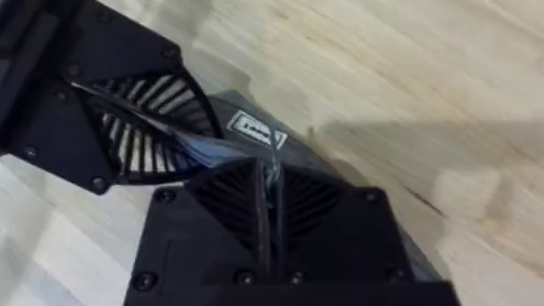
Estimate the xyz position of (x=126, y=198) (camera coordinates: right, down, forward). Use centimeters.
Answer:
(-11.7, 3.7, 32.4)

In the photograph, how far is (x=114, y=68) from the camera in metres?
0.194

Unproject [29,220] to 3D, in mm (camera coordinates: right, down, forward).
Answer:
(-205, 57, 339)

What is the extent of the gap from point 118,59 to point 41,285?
0.242 m

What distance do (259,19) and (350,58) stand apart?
76 mm

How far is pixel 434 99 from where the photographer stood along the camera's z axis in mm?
286

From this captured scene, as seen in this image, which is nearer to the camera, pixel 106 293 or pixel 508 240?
pixel 508 240

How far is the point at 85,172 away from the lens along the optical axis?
19.3 cm

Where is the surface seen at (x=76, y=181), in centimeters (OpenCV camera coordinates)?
(-9.4, 1.4, 19.4)

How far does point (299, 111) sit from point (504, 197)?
154 millimetres

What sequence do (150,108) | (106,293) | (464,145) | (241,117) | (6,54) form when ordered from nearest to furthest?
(6,54)
(150,108)
(241,117)
(464,145)
(106,293)

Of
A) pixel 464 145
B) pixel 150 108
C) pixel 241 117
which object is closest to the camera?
pixel 150 108

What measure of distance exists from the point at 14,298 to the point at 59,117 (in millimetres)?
238

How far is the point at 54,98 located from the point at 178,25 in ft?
0.502

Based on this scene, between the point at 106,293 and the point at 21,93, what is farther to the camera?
the point at 106,293

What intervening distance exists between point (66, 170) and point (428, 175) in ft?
0.754

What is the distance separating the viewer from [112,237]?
32.6 centimetres

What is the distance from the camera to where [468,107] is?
283 mm

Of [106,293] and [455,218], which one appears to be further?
[106,293]

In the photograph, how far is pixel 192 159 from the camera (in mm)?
217

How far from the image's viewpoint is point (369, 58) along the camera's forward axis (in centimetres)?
29.3

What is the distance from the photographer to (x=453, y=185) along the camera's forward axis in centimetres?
28.4

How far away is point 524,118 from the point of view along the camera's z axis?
277 mm
